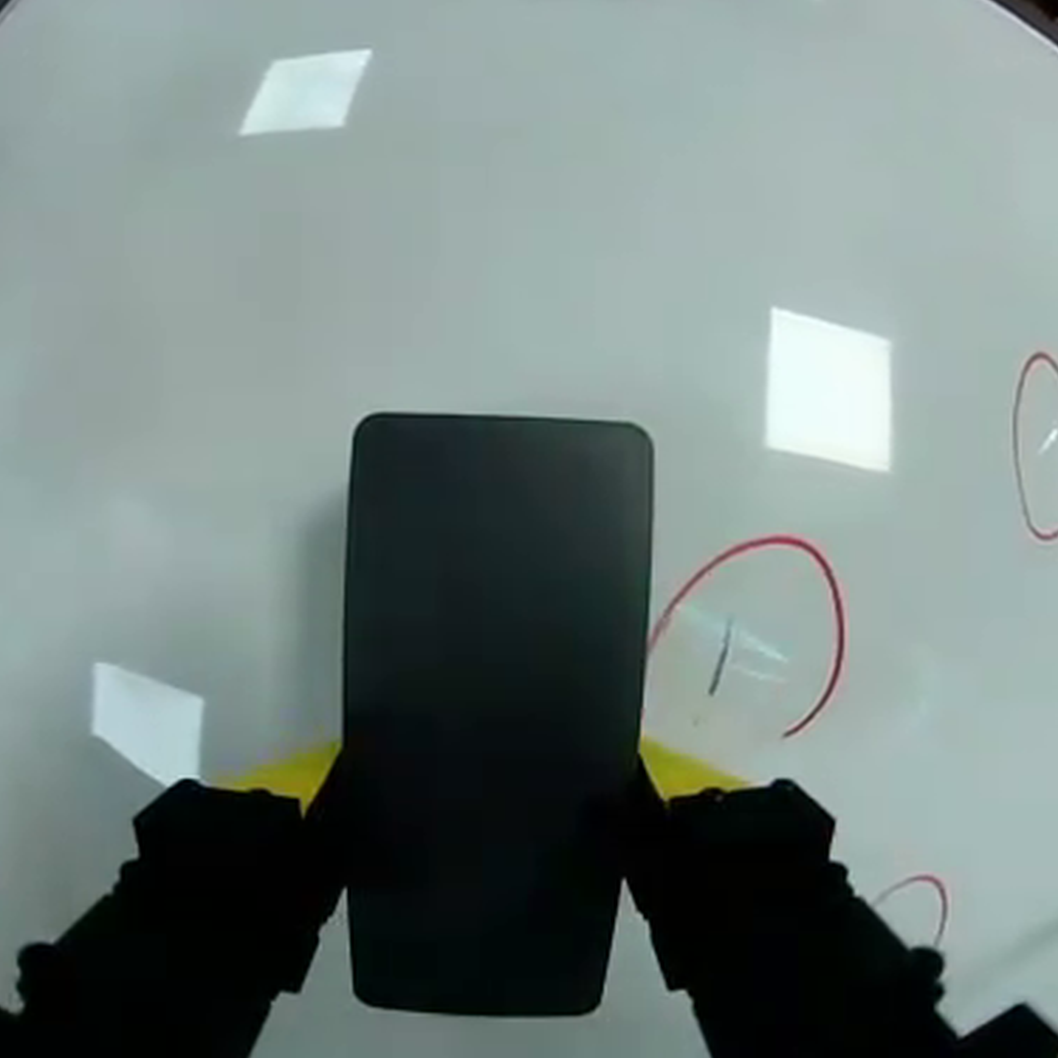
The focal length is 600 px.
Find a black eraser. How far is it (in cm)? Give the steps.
Location: (495, 698)
Endpoints: (342, 706), (638, 724)
Size in the image = sqrt((638 - 342)^2 + (724 - 706)^2) = 297 px
True size ≈ 4.7 cm
Distance = focal length * true size / size in the image = 600 * 4.7 / 297 = 9.5 cm
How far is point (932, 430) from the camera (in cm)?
11.8
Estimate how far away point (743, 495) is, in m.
0.123
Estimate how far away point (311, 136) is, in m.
0.138
